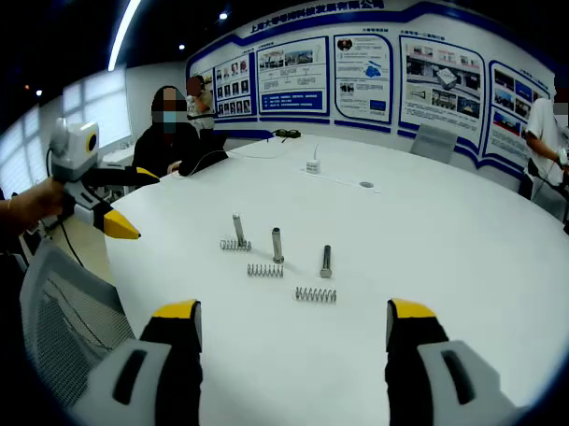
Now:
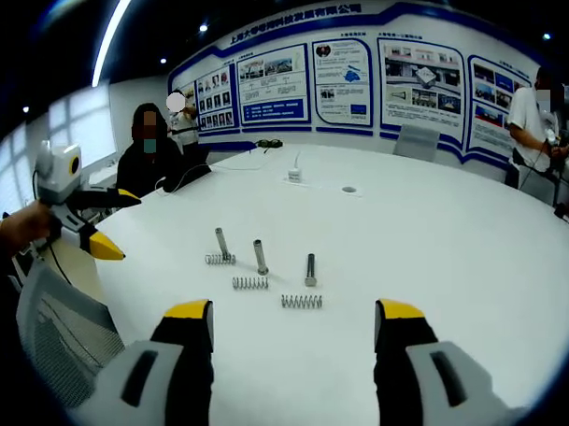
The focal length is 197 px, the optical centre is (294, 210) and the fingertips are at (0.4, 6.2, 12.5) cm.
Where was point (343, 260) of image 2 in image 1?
[358, 254]
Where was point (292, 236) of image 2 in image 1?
[308, 226]
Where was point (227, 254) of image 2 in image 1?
[243, 240]
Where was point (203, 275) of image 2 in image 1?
[216, 260]
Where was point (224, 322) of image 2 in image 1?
[236, 311]
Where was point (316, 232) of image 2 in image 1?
[331, 224]
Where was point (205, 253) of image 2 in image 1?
[219, 238]
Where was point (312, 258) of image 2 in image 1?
[328, 250]
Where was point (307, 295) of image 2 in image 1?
[321, 289]
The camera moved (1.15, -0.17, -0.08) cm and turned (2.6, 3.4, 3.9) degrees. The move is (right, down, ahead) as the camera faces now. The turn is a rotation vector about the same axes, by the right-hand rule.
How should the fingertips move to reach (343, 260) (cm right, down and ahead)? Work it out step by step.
Match in image 1: (358, 254)
Lens distortion: small
Without the rotation = (358, 254) rotated by (-2.6, -3.4, -3.9) degrees = (349, 259)
Disparity in x = 349 − 343 = 6 px, too small to triangulate
Depth by eye ≈ 30.0 cm
Right of the camera ≈ 7.7 cm
Down from the camera ≈ 7.9 cm
Offset = (right, down, depth) − fingertips = (7.7, 7.9, 30.0) − (0.4, 6.2, 12.5) = (7.3, 1.7, 17.5) cm
Between the fingers? no
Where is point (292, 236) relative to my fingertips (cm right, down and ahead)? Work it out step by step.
Match in image 1: (308, 226)
Lens distortion: small
Without the rotation = (308, 226) rotated by (-2.6, -3.4, -3.9) degrees = (298, 234)
Disparity in x = 298 − 292 = 6 px, too small to triangulate
Depth by eye ≈ 36.4 cm
Right of the camera = (x − centre x) × depth ÷ focal length = (292 − 294) × 36.4 ÷ 197 = -0.4 cm
Down from the camera = (y − centre y) × depth ÷ focal length = (236 − 210) × 36.4 ÷ 197 = 4.8 cm
Offset = (right, down, depth) − fingertips = (-0.4, 4.8, 36.4) − (0.4, 6.2, 12.5) = (-0.8, -1.4, 23.9) cm
Between the fingers? no
